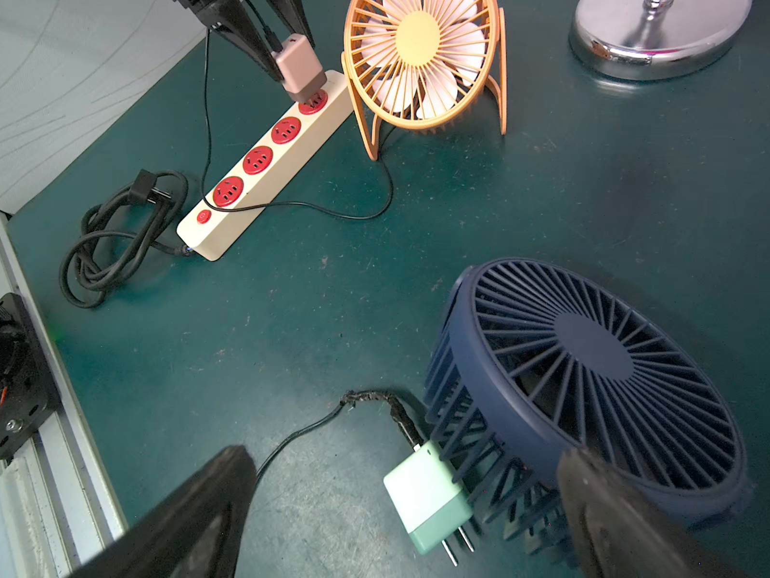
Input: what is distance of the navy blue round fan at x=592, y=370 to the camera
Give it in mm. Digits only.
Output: 145
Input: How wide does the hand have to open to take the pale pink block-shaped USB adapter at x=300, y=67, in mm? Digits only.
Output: 39
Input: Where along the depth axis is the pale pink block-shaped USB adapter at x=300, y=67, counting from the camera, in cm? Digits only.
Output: 32.4
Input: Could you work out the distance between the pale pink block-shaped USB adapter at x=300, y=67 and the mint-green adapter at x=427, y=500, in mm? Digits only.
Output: 367
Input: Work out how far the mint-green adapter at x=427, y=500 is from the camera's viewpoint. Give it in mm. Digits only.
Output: 200
